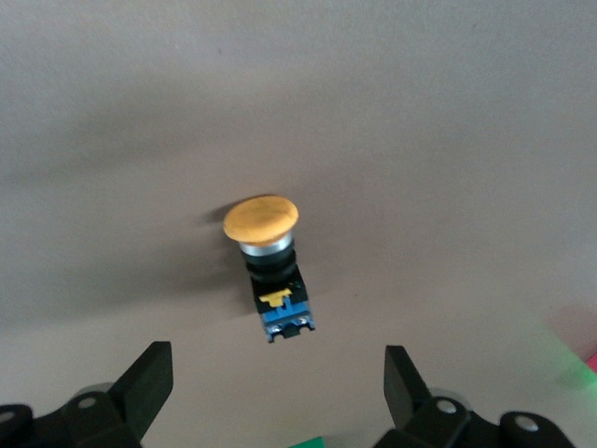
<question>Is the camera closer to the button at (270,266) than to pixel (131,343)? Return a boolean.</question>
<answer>true</answer>
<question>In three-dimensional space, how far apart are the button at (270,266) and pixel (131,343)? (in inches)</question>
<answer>4.5</answer>
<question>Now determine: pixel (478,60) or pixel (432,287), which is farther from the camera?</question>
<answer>pixel (432,287)</answer>
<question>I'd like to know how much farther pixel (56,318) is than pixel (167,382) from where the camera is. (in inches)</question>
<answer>2.5</answer>
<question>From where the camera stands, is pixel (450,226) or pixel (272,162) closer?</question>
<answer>pixel (272,162)</answer>
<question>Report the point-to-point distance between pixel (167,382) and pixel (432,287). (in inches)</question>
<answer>7.8</answer>
